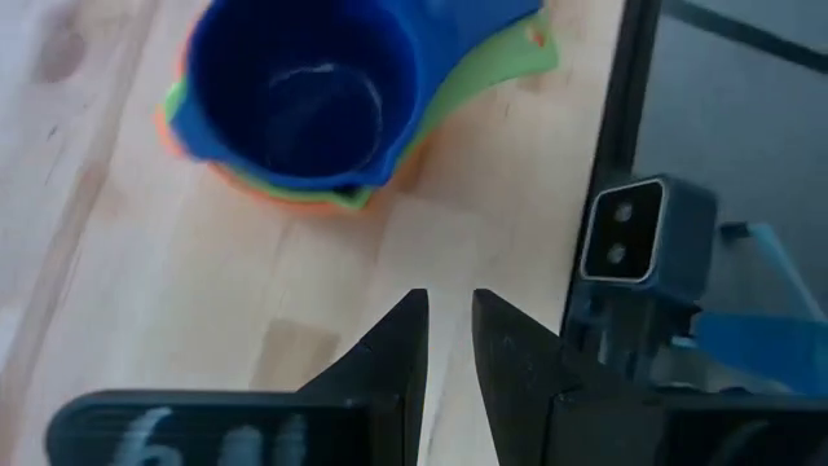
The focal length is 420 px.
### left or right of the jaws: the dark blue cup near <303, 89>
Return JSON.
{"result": "left"}

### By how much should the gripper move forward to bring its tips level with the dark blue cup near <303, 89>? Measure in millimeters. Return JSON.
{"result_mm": 89}

